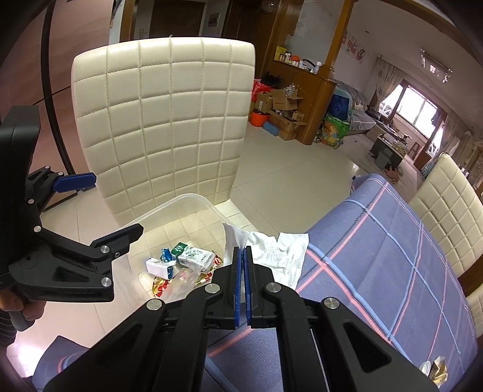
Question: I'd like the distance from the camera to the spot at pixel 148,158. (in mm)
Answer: 355 mm

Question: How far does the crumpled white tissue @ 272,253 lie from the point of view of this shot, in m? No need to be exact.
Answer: 0.14 m

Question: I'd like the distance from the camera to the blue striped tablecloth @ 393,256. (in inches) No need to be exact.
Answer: 9 in

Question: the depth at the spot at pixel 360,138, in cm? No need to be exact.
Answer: 302 cm

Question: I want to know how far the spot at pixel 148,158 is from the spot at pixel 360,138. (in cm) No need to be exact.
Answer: 394 cm

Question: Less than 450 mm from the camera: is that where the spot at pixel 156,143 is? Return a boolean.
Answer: True

